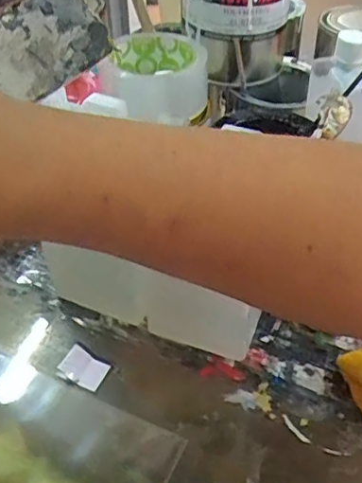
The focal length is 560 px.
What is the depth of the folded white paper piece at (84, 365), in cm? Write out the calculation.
Edges: (64, 357), (102, 383)
Real size ≈ 4.0 cm
Size in pixels = sqrt((102 - 64)^2 + (383 - 357)^2) = 46 px
Distance from the camera = focal length * real size / size in pixels = 560 * 4.0 / 46 = 48.7 cm
